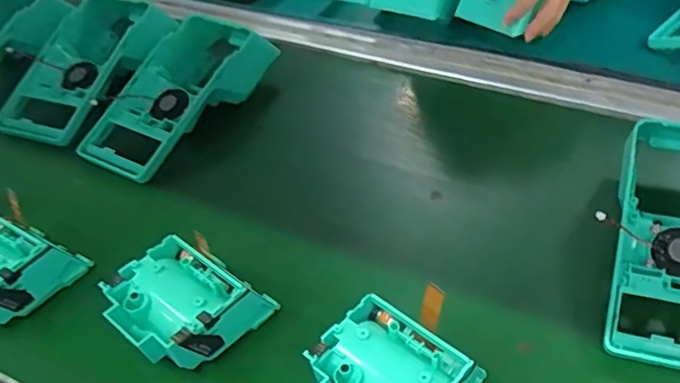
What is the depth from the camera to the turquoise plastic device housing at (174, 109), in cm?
51.8
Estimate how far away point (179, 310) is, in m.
0.333
